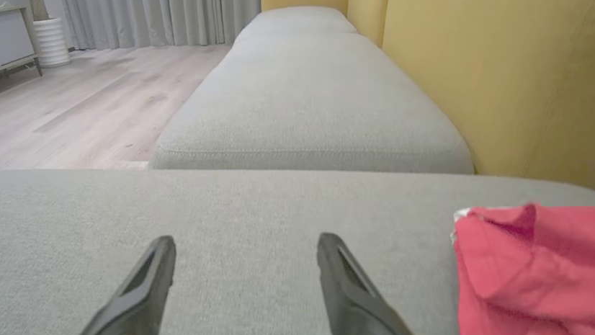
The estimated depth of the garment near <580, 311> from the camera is 181 mm.
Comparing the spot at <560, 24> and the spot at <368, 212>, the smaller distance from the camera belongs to the spot at <368, 212>.
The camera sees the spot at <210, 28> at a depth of 3597 mm.
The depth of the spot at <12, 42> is 2331 mm.
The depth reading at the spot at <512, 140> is 592 mm.
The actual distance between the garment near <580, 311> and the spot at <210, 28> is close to 3835 mm.
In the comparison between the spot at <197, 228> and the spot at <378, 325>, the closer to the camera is the spot at <378, 325>.
